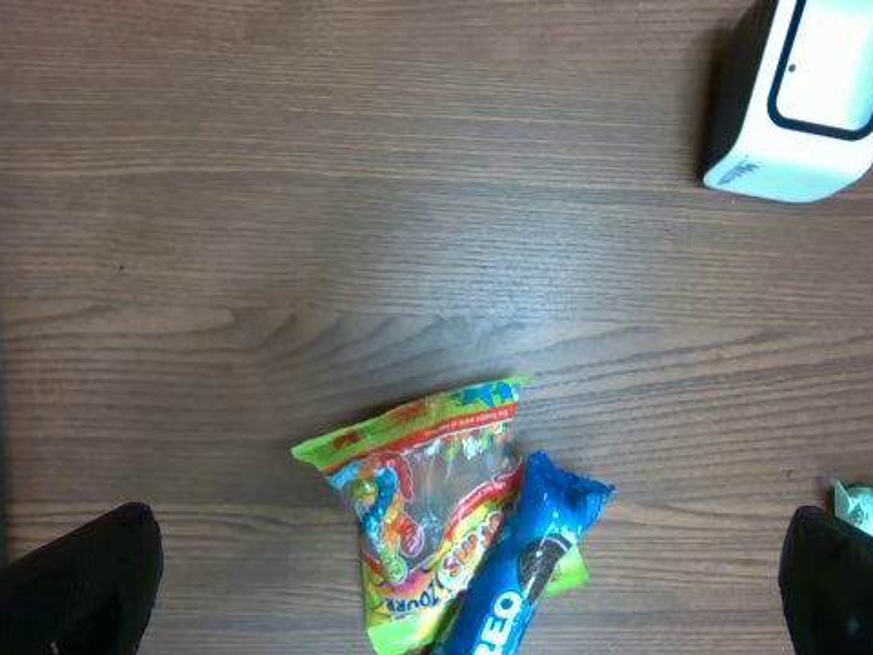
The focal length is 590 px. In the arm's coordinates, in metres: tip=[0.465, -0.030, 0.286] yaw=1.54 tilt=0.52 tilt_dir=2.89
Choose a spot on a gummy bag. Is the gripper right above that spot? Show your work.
Gummy bag: at (421, 464)
Where the gripper would land: (406, 407)
Gap right in the picture ≈ 0.008 m
Gap up in the picture ≈ -0.031 m
Picture right, in the arm's axes = (cos(yaw), sin(yaw)) = (cos(1.54), sin(1.54)) = (0.031, 1.000)
Picture up, in the arm's axes = (-sin(yaw), cos(yaw)) = (-1.000, 0.031)
Move = gap right × picture right + gap up × picture up = 0.008 × (0.031, 1.000) + (-0.031) × (-1.000, 0.031) = (0.031, 0.007) m
Target = tip + move = (0.465, -0.030) + (0.031, 0.007) = (0.496, -0.023) m
Length of the move = √(0.031² + 0.007²) = 0.032 m
Lined up (within 0.02 m)? 0.032 ≥ 0.02, so no
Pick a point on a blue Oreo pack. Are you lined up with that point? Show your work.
Blue Oreo pack: at (562, 499)
Where the gripper would land: (406, 407)
Gap right in the picture ≈ 0.091 m
Gap up in the picture ≈ -0.052 m
Picture right, in the arm's axes = (cos(yaw), sin(yaw)) = (cos(1.54), sin(1.54)) = (0.031, 1.000)
Picture up, in the arm's axes = (-sin(yaw), cos(yaw)) = (-1.000, 0.031)
Move = gap right × picture right + gap up × picture up = 0.091 × (0.031, 1.000) + (-0.052) × (-1.000, 0.031) = (0.055, 0.089) m
Target = tip + move = (0.465, -0.030) + (0.055, 0.089) = (0.520, 0.059) m
Length of the move = √(0.055² + 0.089²) = 0.105 m
Lined up (within 0.02 m)? 0.105 ≥ 0.02, so no
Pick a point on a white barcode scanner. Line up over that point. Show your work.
White barcode scanner: at (817, 57)
Where the gripper would land: (406, 407)
Gap right in the picture ≈ 0.233 m
Gap up in the picture ≈ 0.205 m
Picture right, in the arm's axes = (cos(yaw), sin(yaw)) = (cos(1.54), sin(1.54)) = (0.031, 1.000)
Picture up, in the arm's axes = (-sin(yaw), cos(yaw)) = (-1.000, 0.031)
Move = gap right × picture right + gap up × picture up = 0.233 × (0.031, 1.000) + 0.205 × (-1.000, 0.031) = (-0.198, 0.239) m
Target = tip + move = (0.465, -0.030) + (-0.198, 0.239) = (0.267, 0.209) m
Length of the move = √((-0.198)² + 0.239²) = 0.310 m
Lined up already (within 0.02 m)? 0.310 ≥ 0.02, so no
